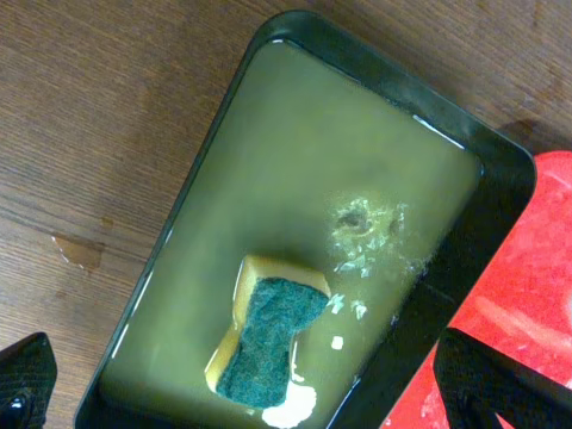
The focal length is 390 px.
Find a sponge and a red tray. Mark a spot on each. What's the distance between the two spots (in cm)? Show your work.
Sponge: at (283, 293), depth ≈ 23.0 cm
Red tray: at (565, 244), depth ≈ 29.1 cm
Offset in the image plane ≈ 22.2 cm
Depth offset = 29.1 − 23.0 = 6.1 cm
Straight-line distance = √(offset in the image plane² + depth offset²) = √(22.2² + 6.1²) = 23.0 cm
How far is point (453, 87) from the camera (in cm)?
24.6
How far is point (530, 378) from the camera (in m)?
0.068
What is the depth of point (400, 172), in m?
0.250
